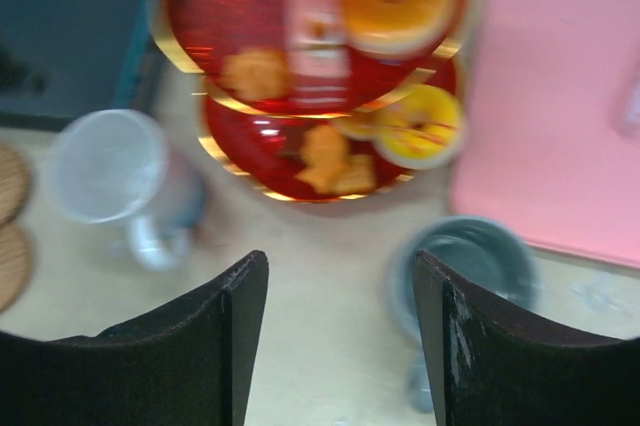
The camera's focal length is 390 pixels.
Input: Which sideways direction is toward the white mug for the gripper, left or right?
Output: left
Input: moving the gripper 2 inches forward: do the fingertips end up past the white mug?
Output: Nope
